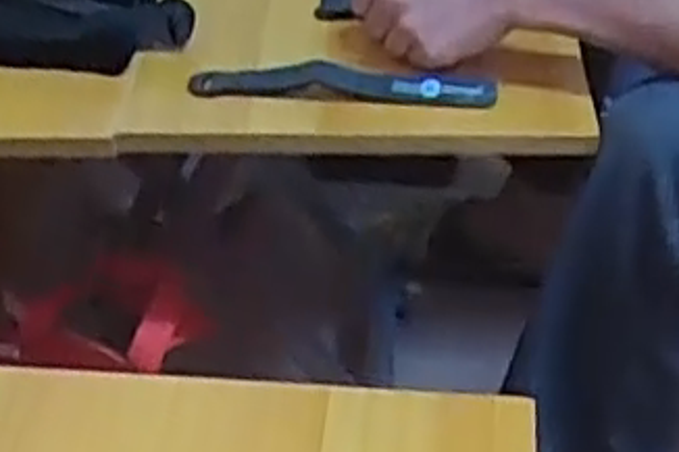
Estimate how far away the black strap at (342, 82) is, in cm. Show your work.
Opposite edges: (193, 76), (497, 89)
True span: about 19.4 cm
Apparent span = sqrt((497 - 193)^2 + (89 - 76)^2) = 304 px
Focal length: about 1190 px
Depth = focal length * true span / apparent span = 1190 * 19.4 / 304 = 75.9 cm
